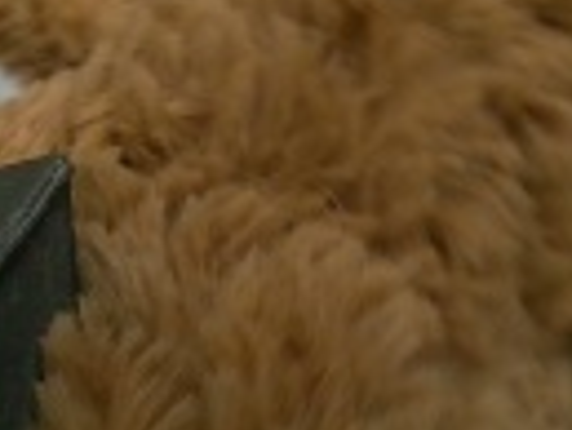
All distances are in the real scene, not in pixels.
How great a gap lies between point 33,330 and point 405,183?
0.130 ft

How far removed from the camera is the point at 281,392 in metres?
0.090

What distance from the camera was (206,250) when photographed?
9.6 centimetres

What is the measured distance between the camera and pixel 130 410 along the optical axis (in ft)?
0.296

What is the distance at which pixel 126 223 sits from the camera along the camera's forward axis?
0.097 meters

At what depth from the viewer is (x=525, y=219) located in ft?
0.329

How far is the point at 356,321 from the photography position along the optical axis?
92 mm

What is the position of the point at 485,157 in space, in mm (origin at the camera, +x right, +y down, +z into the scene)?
(21, -6, 101)

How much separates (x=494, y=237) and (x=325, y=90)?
0.079ft

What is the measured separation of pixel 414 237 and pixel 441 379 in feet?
0.048

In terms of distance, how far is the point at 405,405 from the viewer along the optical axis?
0.295 feet

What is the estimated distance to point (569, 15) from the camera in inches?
4.18

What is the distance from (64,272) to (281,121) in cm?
2.8

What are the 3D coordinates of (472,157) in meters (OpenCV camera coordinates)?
(0.020, -0.006, 0.101)

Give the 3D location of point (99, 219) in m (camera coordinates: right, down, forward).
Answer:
(-0.019, 0.000, 0.098)

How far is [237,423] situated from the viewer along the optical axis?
0.293 feet
